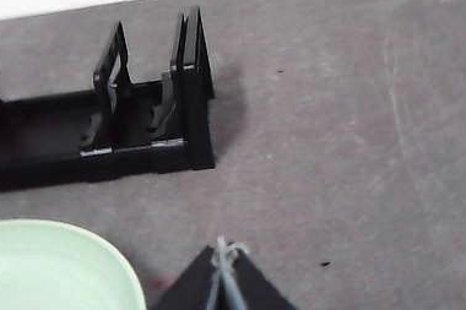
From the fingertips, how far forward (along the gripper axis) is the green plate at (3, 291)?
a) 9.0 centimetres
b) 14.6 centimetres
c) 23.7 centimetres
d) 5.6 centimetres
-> b)
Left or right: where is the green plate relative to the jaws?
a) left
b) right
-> a)
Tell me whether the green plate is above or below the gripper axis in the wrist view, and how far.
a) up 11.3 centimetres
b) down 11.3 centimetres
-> b)
